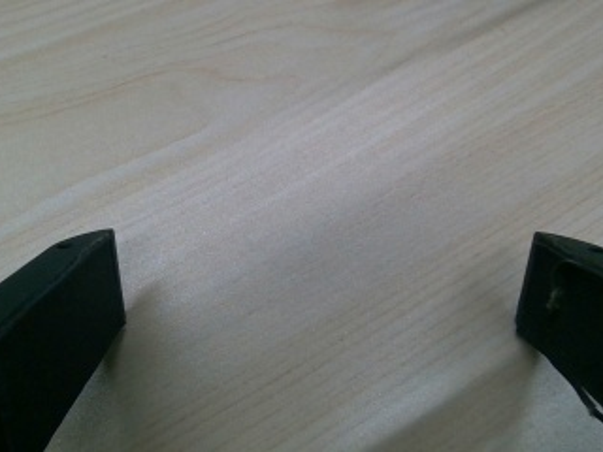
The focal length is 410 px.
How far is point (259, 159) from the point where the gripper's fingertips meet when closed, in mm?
31

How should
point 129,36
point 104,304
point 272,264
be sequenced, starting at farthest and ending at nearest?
point 129,36, point 272,264, point 104,304

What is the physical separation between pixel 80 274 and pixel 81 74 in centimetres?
9.0

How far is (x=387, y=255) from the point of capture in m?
0.104

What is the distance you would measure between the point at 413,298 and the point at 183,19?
0.397ft

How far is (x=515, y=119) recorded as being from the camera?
0.413 ft

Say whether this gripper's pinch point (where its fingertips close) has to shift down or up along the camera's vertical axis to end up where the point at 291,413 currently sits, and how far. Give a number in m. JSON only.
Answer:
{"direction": "down", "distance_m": 0.034}

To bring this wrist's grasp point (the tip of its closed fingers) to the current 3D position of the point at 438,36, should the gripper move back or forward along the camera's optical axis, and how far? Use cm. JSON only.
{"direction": "forward", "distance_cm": 2.8}

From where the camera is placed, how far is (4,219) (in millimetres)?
104

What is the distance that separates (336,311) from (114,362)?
0.171 feet

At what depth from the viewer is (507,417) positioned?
89mm

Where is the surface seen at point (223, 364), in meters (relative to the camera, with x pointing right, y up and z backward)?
(-0.018, -0.031, -0.091)

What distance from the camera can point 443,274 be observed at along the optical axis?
10.3 centimetres

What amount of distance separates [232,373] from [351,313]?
0.030 m

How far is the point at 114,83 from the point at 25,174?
3.9 centimetres

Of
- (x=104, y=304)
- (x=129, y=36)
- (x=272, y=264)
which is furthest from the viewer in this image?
(x=129, y=36)

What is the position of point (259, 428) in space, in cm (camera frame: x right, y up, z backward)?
(-0.9, -4.3, -8.5)

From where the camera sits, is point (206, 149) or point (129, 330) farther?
point (206, 149)

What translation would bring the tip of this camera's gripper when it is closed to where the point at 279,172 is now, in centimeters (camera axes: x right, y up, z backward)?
(-1.1, 2.1, -0.1)

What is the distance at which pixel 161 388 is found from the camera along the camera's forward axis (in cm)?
8.8

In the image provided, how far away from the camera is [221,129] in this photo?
0.120 m

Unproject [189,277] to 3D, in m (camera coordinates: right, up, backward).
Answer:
(-0.028, -0.013, -0.099)

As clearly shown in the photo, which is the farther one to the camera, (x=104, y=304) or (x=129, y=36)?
(x=129, y=36)

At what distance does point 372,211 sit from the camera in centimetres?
11.0

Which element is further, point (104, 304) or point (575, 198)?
point (575, 198)

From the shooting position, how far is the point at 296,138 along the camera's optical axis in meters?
0.120

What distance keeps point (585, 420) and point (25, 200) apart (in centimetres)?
14.5
